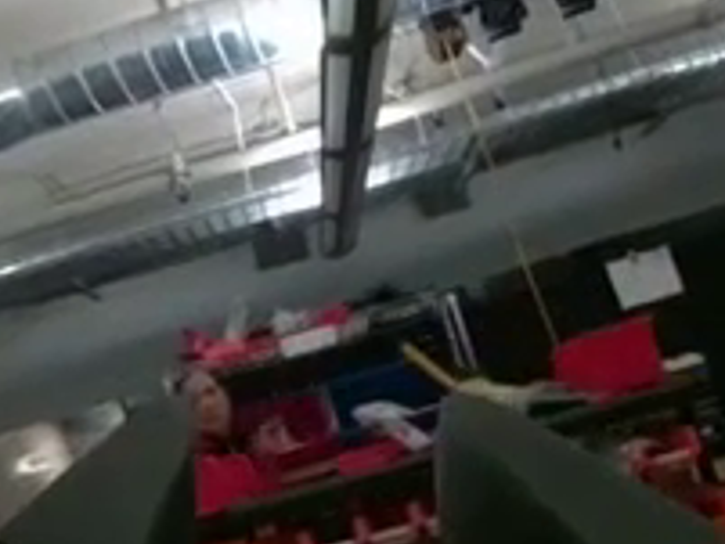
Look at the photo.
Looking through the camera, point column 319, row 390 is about 155 in away.
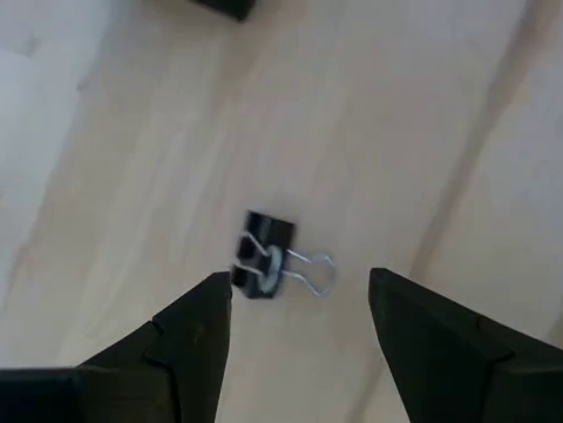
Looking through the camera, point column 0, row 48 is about 9 in away.
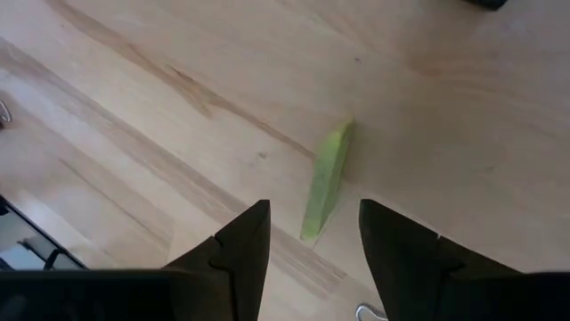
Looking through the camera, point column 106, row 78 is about 6 in away.
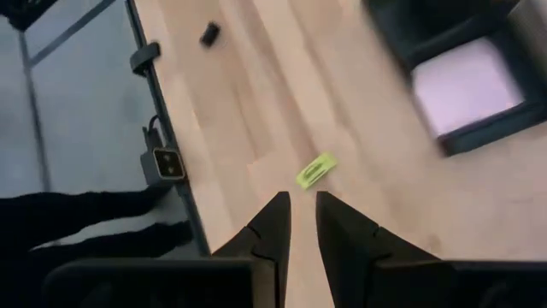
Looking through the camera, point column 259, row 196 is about 14 in away.
